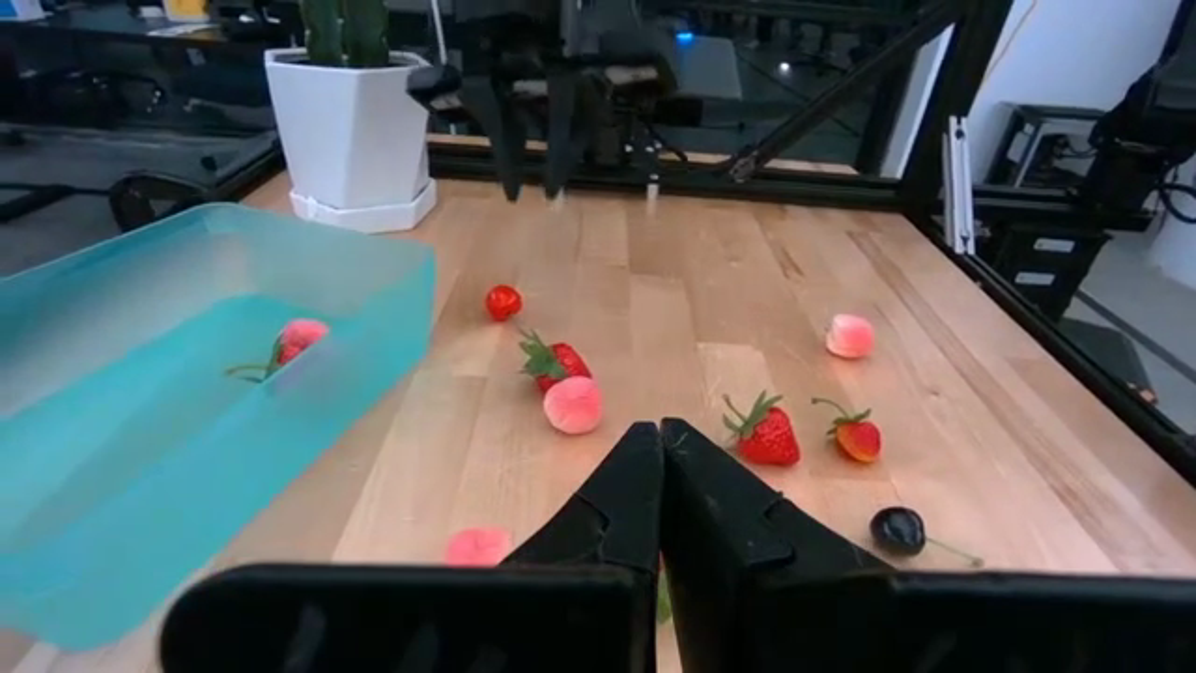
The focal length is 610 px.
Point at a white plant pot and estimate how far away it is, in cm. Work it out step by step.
Position in the image: (350, 118)
Endpoints: (283, 144), (425, 133)
Span in pixels = √((425 - 283)² + (144 - 133)²) = 142 px
Actual span ≈ 11.8 cm
Distance from the camera = focal length × actual span / span in pixels = 610 × 11.8 / 142 = 50.7 cm
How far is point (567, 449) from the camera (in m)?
0.341
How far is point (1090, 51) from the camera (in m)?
2.820
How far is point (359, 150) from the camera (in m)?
0.506
